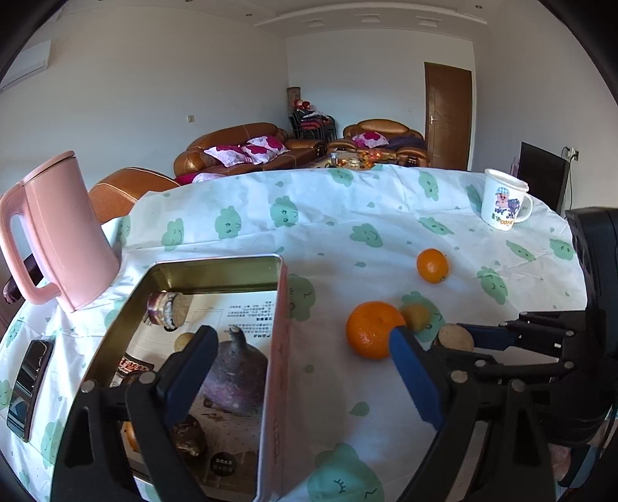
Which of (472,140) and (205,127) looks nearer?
(205,127)

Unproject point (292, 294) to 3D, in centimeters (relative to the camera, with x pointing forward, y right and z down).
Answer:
(23.5, -1.0, 3.0)

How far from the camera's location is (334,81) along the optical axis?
10.996ft

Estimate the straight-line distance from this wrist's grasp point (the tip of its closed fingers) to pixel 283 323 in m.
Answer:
0.043

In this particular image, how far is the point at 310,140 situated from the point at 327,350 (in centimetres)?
375.3

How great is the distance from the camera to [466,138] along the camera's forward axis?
3.039 m

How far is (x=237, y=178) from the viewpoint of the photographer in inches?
15.30

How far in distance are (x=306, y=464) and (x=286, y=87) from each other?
5006 mm

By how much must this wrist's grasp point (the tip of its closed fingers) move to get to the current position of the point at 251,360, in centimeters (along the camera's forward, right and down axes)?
(0.1, -3.0, 2.3)

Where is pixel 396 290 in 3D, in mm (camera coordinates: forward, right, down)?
(228, 97, 27)

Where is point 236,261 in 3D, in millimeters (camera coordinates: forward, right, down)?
(219, -63, -3)

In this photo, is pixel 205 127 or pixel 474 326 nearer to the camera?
pixel 474 326

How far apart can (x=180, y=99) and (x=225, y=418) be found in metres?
3.052

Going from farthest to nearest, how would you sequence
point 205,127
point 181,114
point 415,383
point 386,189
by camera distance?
point 205,127
point 181,114
point 386,189
point 415,383

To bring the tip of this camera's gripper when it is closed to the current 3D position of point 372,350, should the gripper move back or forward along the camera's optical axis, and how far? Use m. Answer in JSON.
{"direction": "forward", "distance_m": 0.023}

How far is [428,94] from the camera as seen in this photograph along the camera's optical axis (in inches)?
113.26

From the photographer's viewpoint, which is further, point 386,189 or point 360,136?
point 360,136

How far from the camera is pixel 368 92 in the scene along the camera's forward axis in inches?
128.41

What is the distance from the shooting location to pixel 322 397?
0.481 feet

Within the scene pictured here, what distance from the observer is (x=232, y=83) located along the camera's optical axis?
2.547 m

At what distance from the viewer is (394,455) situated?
4.11 inches

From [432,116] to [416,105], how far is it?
0.332m

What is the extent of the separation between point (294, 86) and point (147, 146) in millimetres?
3254

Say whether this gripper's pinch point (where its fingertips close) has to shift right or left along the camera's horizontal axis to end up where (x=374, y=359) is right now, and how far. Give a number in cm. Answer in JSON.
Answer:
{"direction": "right", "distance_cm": 5.3}

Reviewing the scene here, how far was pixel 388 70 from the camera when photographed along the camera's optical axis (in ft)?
9.447

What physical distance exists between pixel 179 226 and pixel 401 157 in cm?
325.3

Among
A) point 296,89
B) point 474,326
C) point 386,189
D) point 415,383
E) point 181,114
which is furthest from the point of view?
point 296,89
